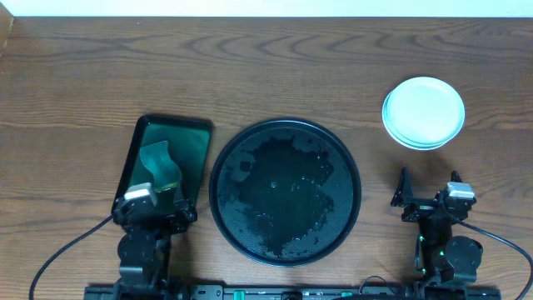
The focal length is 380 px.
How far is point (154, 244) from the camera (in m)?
0.576
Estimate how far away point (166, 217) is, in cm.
67.1
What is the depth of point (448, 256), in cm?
58.9
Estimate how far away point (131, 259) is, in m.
0.562
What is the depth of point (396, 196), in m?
0.750
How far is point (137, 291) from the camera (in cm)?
60.3
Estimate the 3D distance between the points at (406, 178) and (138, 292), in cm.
51.7
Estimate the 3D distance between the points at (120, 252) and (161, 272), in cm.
9.1
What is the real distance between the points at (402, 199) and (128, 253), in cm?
47.6
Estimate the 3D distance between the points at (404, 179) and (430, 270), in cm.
16.9
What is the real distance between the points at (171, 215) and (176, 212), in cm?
0.8
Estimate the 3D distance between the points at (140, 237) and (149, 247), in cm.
2.2
